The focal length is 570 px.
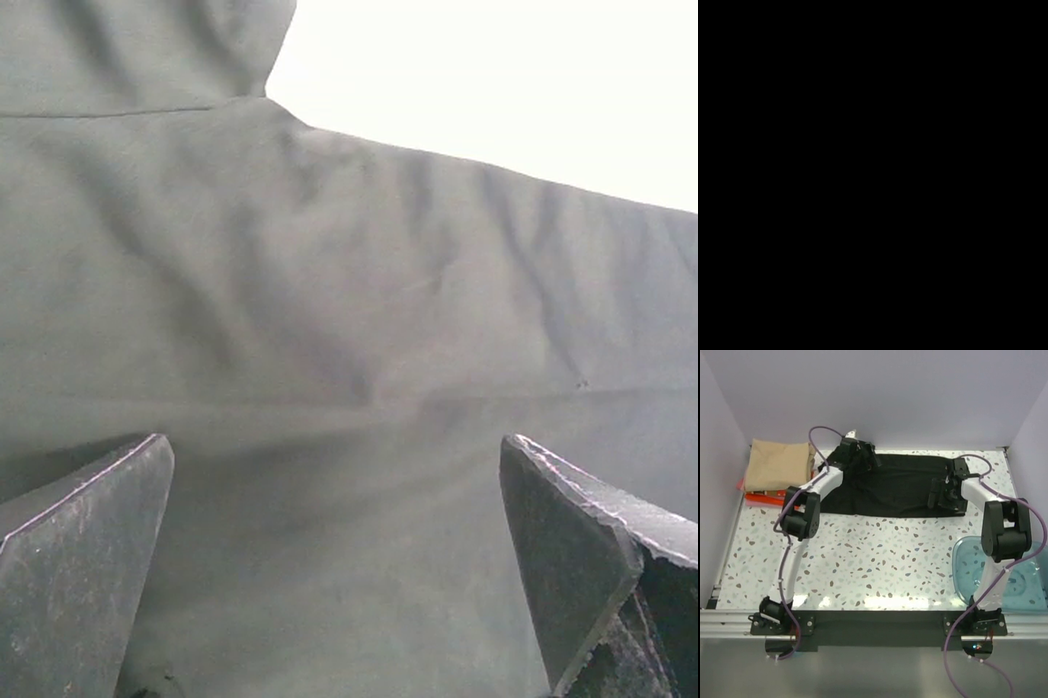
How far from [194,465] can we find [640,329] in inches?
9.11

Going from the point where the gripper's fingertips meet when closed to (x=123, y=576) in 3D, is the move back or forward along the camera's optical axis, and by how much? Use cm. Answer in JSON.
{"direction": "back", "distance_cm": 3.0}

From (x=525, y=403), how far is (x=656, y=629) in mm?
171

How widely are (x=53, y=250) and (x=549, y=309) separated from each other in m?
0.193

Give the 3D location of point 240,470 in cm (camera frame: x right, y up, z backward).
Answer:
(-3.3, -3.7, -17.2)

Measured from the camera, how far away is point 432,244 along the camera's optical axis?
21.4 centimetres

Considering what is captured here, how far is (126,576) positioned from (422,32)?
0.696ft

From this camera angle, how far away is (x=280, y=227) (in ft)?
0.598

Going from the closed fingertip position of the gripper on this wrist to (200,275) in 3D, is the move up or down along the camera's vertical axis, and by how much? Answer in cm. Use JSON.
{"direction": "up", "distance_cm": 4.7}

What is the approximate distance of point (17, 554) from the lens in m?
0.082

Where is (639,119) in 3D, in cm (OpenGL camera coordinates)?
(15.3, 12.0, -29.2)

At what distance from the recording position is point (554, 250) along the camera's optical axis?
0.251 m

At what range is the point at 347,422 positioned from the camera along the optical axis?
192 mm

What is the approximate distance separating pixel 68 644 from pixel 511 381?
7.18 inches

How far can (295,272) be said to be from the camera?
0.606 ft

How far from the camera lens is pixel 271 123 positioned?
0.182 m

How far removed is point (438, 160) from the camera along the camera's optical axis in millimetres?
218

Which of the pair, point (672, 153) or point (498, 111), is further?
point (672, 153)

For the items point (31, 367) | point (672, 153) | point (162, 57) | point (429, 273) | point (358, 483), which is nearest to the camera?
point (31, 367)

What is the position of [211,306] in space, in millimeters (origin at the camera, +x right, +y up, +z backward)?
(-41, 13, -170)

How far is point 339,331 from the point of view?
192 mm

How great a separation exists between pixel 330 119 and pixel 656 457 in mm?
232

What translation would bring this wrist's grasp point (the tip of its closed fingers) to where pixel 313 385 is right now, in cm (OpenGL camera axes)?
(-0.7, 1.4, -3.8)

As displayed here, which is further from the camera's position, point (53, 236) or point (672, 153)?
point (672, 153)

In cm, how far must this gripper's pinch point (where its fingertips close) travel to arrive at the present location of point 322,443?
3.9

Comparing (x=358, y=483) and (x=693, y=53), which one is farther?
(x=693, y=53)

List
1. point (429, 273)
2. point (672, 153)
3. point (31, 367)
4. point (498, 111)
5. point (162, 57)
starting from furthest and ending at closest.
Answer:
point (672, 153)
point (498, 111)
point (429, 273)
point (162, 57)
point (31, 367)
